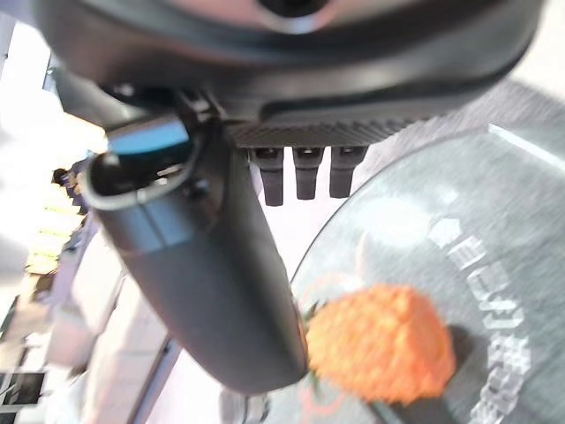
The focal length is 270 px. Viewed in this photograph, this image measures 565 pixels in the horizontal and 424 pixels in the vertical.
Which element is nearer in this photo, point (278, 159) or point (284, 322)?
point (284, 322)

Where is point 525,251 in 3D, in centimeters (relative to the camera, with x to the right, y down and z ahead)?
(17.9, 2.2, 19.3)

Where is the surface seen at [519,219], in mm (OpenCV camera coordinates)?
(181, -1, 201)

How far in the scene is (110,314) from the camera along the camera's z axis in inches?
67.07

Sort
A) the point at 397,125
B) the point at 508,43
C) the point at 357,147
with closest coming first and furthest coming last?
the point at 508,43, the point at 397,125, the point at 357,147

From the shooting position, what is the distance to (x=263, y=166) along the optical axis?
0.132 meters

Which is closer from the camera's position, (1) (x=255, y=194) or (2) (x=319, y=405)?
(1) (x=255, y=194)

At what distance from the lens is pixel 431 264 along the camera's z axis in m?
0.246

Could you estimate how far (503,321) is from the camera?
194 millimetres

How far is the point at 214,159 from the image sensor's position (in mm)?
51

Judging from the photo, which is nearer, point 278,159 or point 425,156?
point 278,159

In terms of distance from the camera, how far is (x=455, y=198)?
0.242 meters

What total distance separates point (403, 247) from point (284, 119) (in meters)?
0.255

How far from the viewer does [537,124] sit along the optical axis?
20.5cm

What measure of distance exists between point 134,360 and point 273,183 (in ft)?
5.731

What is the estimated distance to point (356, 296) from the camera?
0.757 feet

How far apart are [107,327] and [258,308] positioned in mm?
2112

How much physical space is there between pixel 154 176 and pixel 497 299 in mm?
249

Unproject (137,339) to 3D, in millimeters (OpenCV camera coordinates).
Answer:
(-769, 634, 1431)

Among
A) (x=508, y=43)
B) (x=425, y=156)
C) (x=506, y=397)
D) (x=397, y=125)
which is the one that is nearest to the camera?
(x=508, y=43)

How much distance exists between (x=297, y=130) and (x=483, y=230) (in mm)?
225

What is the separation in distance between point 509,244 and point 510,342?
0.071 meters

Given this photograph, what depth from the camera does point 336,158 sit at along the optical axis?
0.124 meters
